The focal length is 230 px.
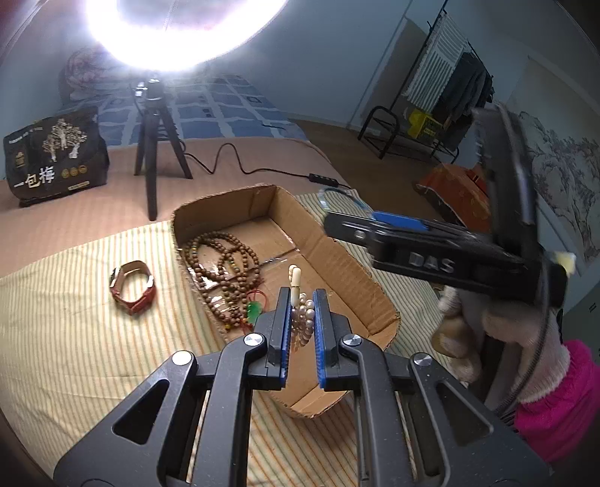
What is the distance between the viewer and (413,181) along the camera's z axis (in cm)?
162.5

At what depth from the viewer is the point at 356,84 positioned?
1.605 metres

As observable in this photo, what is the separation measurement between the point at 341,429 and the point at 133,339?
0.241 m

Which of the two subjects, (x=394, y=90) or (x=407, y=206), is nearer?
(x=407, y=206)

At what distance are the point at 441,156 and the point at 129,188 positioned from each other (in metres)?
3.318

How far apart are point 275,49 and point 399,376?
1.686 meters

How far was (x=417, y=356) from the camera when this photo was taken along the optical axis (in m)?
0.065

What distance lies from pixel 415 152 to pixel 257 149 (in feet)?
7.924

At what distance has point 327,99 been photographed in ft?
5.409

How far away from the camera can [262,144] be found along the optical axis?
0.527m

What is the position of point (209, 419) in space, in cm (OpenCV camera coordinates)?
(-2.3, 4.7, 4.2)

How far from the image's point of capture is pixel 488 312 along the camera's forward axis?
0.095 m

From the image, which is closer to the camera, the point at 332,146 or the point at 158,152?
the point at 158,152

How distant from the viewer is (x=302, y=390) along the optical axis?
0.656ft

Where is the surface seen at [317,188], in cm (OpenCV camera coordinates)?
(3.5, -9.9, 47.3)

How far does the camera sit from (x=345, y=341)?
0.076 m

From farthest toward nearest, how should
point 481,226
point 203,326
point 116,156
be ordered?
point 481,226 > point 116,156 > point 203,326

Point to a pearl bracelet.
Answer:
(303, 318)

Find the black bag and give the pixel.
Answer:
[52,149]
